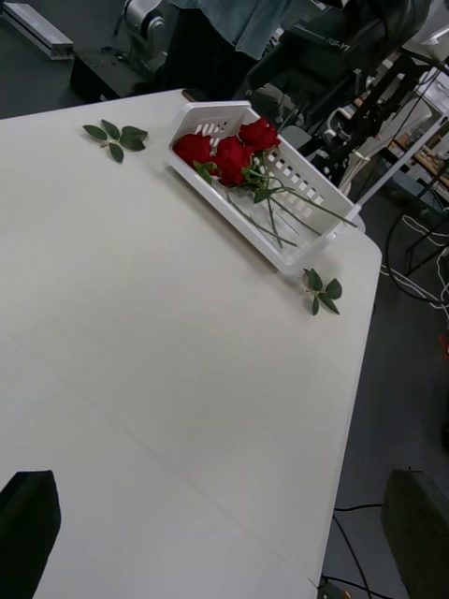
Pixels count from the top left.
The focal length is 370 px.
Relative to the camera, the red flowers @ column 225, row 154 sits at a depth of 772 millimeters.
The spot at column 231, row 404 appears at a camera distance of 479 millimeters.
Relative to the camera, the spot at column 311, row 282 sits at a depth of 747 millimeters.
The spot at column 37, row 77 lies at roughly 2013 millimeters from the camera.
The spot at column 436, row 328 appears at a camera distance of 2738 millimeters.
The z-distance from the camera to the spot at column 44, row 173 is 551 millimeters.
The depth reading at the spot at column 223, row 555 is 367 millimeters.
